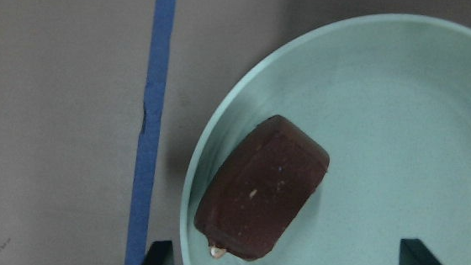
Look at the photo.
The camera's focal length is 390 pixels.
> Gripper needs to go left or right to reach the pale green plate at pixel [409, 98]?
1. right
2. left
1
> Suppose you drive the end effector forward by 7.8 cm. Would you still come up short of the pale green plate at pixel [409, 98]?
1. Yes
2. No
2
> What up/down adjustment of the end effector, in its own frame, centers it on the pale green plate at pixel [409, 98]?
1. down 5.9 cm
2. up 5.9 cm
2
